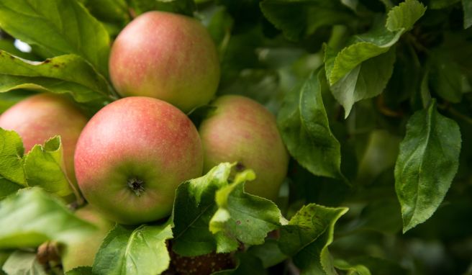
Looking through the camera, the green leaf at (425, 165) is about 53.6 centimeters away.
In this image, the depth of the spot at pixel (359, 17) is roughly 60.5 centimeters.
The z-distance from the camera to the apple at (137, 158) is 50.7 centimeters.
